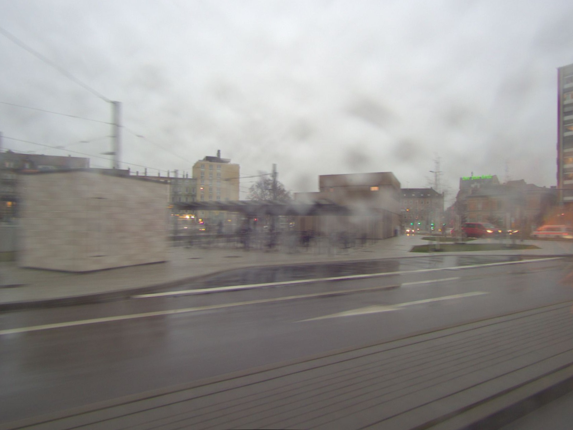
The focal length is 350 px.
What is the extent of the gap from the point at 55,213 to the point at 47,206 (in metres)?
0.40

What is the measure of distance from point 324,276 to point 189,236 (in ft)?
39.4

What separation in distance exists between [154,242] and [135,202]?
1.60m

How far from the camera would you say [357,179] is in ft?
146

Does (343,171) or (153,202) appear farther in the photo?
(343,171)

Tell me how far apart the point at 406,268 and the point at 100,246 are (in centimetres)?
956

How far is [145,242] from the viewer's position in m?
11.9

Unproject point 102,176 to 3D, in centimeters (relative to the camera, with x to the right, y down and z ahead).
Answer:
(-552, -111, 1027)

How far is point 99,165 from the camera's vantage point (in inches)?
401

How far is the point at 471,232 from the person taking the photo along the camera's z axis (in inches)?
1842

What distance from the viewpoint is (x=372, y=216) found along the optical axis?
34797 mm

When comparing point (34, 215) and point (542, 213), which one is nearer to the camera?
point (34, 215)

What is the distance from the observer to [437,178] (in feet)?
74.9

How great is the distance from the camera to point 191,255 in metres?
15.7

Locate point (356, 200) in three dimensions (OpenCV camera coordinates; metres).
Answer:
(6.89, -1.42, 35.45)

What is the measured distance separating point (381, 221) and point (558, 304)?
31.8 meters

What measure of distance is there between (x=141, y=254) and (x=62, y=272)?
261cm

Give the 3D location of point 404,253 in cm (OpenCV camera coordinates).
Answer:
(529, 169, 1629)

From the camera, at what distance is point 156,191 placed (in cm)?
1240

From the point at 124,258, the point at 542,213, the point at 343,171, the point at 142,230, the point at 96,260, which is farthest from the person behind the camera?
the point at 542,213

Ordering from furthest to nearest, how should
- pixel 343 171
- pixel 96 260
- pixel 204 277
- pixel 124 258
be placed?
pixel 343 171 → pixel 124 258 → pixel 96 260 → pixel 204 277

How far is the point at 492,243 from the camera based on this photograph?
26.2 metres

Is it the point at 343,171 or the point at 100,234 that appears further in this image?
the point at 343,171
